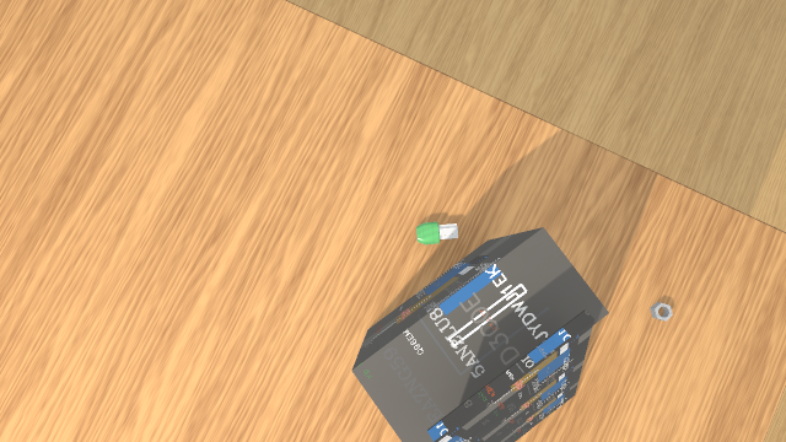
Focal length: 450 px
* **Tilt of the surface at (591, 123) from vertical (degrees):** 90
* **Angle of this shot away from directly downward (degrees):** 5
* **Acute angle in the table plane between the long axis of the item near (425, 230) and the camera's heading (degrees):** 87
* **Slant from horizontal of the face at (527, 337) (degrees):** 0
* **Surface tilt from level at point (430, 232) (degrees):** 1
